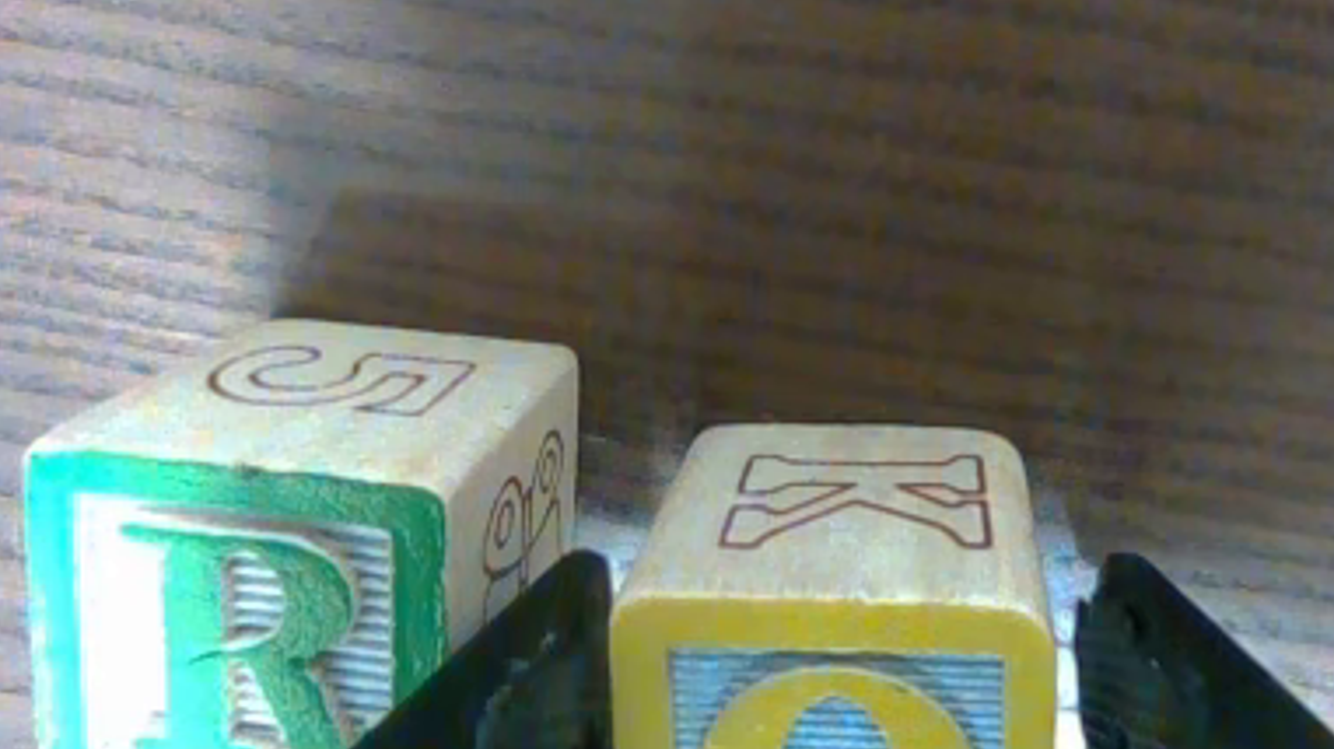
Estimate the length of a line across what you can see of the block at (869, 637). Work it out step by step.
Actual size ≈ 2.9 cm
Endpoints: (614, 637), (1052, 637)
Size in the image = 1052 − 614 = 438 px
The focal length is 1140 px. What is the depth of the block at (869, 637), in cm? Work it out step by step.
Distance = focal length × actual size / size in the image = 1140 × 2.9 / 438 = 7.5 cm
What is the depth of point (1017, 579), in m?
0.077
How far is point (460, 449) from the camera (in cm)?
8.1
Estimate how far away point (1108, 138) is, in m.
0.097
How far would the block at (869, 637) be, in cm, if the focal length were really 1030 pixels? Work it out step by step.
Distance = focal length × actual size / size in the image = 1030 × 2.9 / 438 = 6.8 cm
